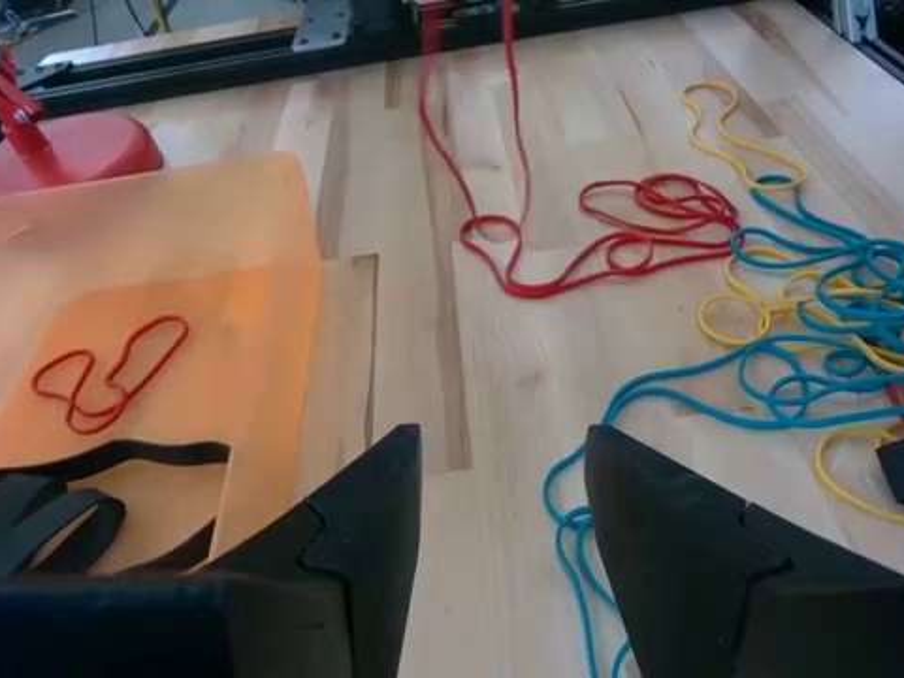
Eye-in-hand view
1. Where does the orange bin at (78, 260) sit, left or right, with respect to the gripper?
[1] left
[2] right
1
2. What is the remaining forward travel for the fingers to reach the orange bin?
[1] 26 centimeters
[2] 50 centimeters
1
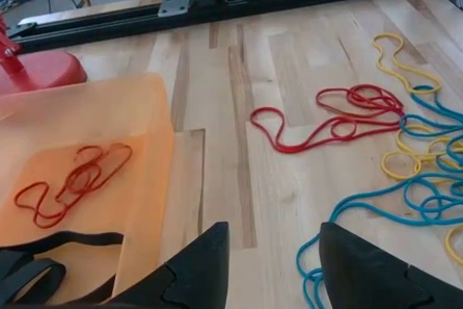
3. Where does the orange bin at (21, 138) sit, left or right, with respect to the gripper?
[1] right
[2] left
2
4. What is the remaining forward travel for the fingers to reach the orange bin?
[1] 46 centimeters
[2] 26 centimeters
2
